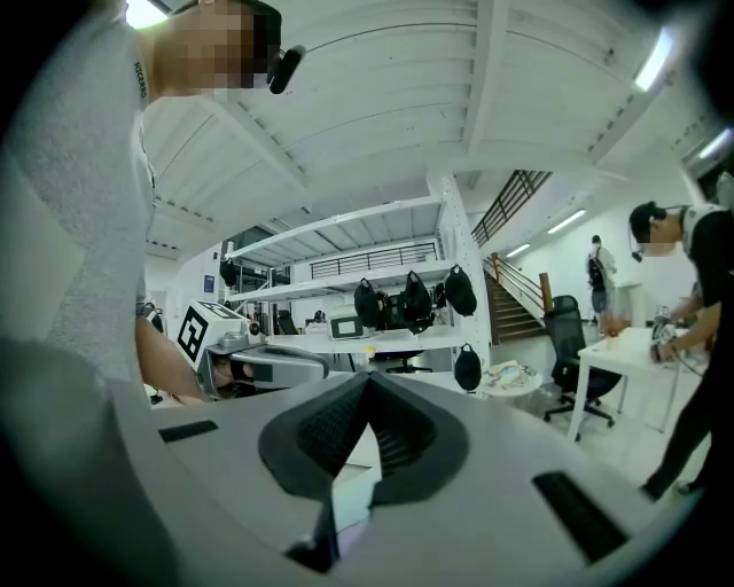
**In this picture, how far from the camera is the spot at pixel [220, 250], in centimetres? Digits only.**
372.7

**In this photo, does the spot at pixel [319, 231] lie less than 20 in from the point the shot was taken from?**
No

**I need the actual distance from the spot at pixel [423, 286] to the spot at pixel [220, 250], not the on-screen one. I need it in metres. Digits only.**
5.238

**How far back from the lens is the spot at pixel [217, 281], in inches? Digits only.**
141.2

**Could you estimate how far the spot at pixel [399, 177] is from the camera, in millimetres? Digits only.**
1707

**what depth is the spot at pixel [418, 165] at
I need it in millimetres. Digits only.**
1630

